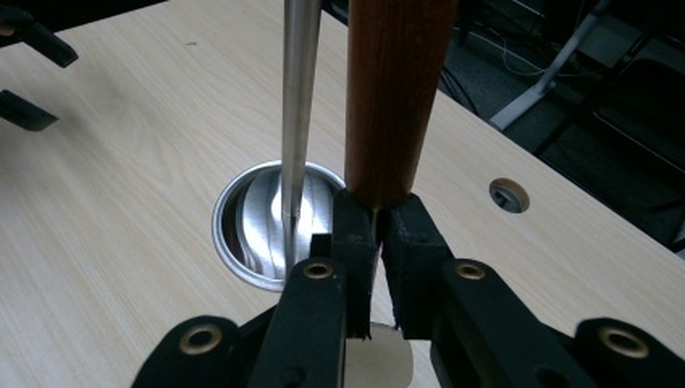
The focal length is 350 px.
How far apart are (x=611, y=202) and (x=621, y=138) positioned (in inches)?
20.59

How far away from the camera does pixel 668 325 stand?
34.6 centimetres

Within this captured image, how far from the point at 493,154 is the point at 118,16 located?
0.546m

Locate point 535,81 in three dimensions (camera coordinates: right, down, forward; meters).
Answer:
(0.919, -0.531, 1.656)

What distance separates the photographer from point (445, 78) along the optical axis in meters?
1.549

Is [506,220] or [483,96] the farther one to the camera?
[483,96]

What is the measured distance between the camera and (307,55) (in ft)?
0.622

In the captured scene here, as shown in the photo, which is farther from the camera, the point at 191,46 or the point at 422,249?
the point at 191,46

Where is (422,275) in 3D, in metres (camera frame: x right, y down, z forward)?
(0.018, 0.018, 0.077)

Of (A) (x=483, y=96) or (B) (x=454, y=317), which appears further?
(A) (x=483, y=96)

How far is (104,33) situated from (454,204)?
507 mm

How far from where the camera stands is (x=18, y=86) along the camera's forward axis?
39.6 centimetres

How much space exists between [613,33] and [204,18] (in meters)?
1.430

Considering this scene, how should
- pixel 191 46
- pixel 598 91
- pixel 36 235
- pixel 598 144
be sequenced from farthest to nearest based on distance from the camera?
pixel 598 144 > pixel 598 91 > pixel 191 46 > pixel 36 235

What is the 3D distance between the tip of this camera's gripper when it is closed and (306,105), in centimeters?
12.6

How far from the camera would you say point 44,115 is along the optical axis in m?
0.291

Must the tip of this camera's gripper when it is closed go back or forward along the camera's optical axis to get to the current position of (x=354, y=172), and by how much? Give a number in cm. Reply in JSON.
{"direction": "back", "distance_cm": 2.2}

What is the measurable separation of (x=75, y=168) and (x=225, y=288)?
202 mm

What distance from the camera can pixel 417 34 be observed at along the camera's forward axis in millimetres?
63

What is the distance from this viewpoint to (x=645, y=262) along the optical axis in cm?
38.4

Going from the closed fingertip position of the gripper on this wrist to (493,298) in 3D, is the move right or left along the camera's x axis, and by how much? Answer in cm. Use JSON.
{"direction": "right", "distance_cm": 1.8}

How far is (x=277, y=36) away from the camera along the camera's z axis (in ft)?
1.710

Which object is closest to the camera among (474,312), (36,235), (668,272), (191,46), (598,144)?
(474,312)

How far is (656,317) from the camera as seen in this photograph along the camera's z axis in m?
0.349

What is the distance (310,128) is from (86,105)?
0.255 metres

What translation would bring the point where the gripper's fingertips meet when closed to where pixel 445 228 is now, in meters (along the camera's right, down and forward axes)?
(0.100, 0.031, 0.259)

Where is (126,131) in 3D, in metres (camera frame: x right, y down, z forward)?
(-0.236, -0.068, 0.383)
